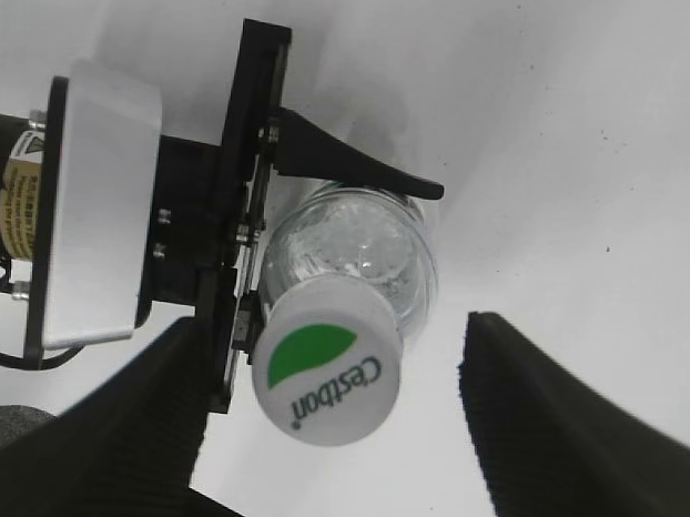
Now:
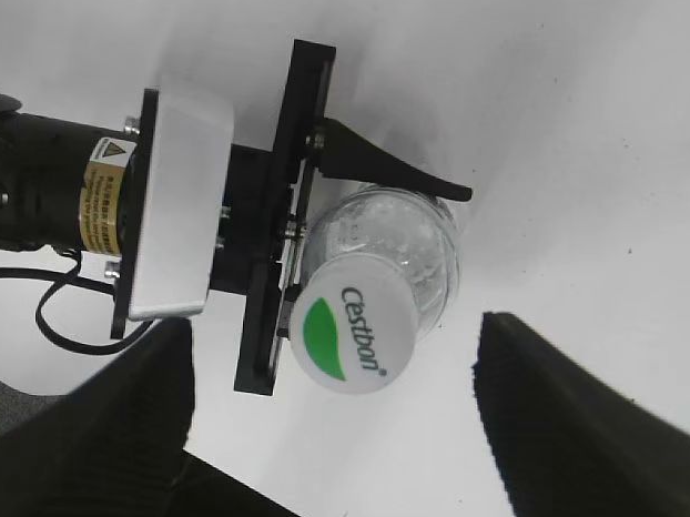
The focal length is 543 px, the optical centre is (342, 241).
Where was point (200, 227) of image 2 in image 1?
[124, 241]
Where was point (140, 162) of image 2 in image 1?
[48, 164]
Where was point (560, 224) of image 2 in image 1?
[536, 220]
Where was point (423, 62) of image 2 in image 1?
[389, 46]
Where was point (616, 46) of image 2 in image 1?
[594, 29]
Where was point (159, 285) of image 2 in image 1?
[76, 309]
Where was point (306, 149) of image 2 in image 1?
[259, 143]
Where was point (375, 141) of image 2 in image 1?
[339, 132]
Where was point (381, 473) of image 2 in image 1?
[350, 484]
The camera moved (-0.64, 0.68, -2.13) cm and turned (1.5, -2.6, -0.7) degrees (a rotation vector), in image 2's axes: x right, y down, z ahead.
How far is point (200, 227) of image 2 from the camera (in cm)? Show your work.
Same point in image 1: (124, 241)
Lens distortion: small
Corrected for the turn = (124, 241) rotated by (-1.5, 2.6, 0.7) degrees = (152, 253)
Disparity in x = 152 - 200 = -48 px
Pixels from centre = 152 - 342 = -190 px
Depth = (focal length * move right - pixels from centre * move ahead) / disparity = (543 * (-0.64) - (-190) * (-2.13)) / (-48) = (-347.52 - 404.7) / (-48) = -752.22 / (-48) = 15.7 cm
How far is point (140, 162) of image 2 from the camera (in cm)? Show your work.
Same point in image 1: (48, 164)
Lens distortion: small
Corrected for the turn = (48, 164) rotated by (-1.5, 2.6, 0.7) degrees = (81, 177)
Disparity in x = 81 - 140 = -59 px
Pixels from centre = 81 - 342 = -261 px
Depth = (focal length * move right - pixels from centre * move ahead) / disparity = (543 * (-0.64) - (-261) * (-2.13)) / (-59) = (-347.52 - 555.93) / (-59) = -903.45 / (-59) = 15.3 cm
